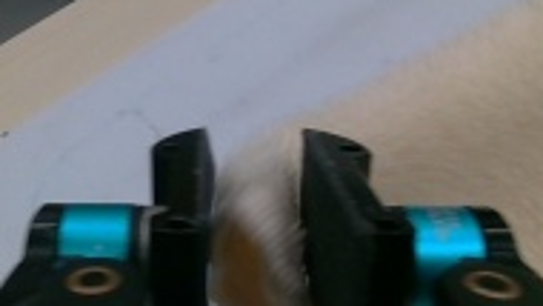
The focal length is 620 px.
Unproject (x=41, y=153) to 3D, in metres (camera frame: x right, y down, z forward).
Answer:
(-0.110, 0.000, 0.285)

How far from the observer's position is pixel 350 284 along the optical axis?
3.33 inches

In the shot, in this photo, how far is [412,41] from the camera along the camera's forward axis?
1.011ft

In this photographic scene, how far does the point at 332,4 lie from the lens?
326 mm

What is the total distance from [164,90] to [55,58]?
0.073 meters

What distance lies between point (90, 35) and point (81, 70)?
0.027m

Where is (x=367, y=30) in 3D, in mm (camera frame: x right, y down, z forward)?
(46, -61, 314)

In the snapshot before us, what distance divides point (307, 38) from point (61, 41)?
0.137 metres

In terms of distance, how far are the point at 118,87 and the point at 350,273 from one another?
0.242 meters

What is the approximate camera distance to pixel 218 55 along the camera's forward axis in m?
0.312

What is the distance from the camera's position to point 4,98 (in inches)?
12.32

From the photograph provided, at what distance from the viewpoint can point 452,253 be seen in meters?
0.084

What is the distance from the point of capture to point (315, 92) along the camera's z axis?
0.294 meters

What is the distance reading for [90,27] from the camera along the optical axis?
1.118 feet

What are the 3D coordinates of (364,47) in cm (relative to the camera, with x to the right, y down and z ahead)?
(4.4, -5.1, 30.8)

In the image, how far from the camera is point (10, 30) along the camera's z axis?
123.9cm

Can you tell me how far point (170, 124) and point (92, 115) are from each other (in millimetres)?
40

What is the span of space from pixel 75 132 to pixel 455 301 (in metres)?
0.249
